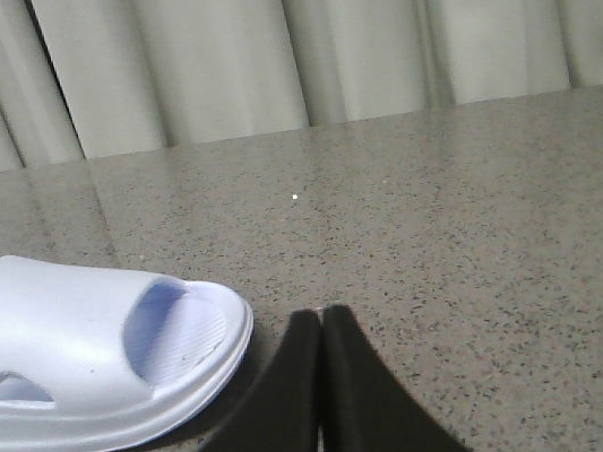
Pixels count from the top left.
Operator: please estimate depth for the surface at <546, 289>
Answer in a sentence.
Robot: The camera sees the surface at <546, 289> at a depth of 27.6 cm.
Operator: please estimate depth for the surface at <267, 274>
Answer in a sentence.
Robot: The camera sees the surface at <267, 274> at a depth of 33.8 cm.
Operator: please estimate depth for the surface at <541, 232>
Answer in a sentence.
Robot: The camera sees the surface at <541, 232> at a depth of 32.7 cm.
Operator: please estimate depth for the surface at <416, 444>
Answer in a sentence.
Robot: The camera sees the surface at <416, 444> at a depth of 6.9 cm.
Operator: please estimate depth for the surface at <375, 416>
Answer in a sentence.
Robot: The camera sees the surface at <375, 416> at a depth of 7.6 cm.
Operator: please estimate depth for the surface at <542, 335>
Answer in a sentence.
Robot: The camera sees the surface at <542, 335> at a depth of 24.6 cm.
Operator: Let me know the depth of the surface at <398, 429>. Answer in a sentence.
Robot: The surface at <398, 429> appears at a camera distance of 7.2 cm.
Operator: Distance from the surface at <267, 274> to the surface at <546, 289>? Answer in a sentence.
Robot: Between the surface at <546, 289> and the surface at <267, 274>, the distance is 15.6 cm.
